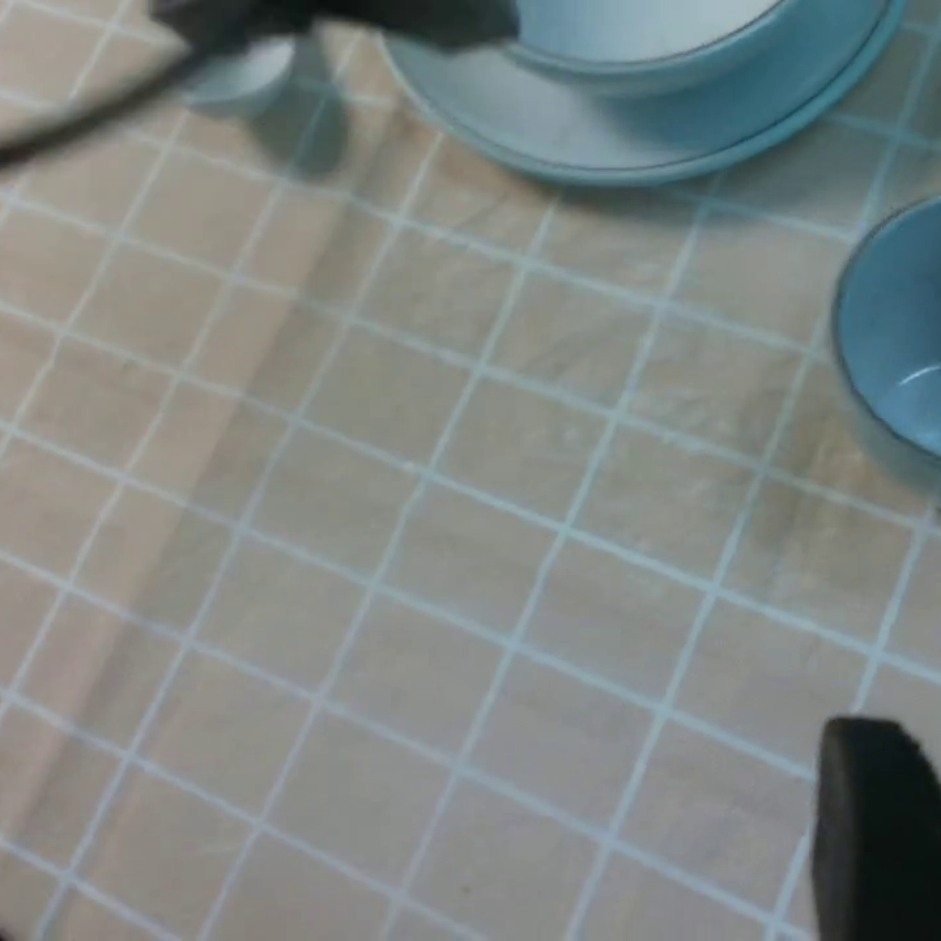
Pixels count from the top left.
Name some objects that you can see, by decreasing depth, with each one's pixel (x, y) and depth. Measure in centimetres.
- small white cup: [243, 84]; 40.9 cm
- blue plate: [532, 123]; 38.6 cm
- light blue bowl: [707, 62]; 34.3 cm

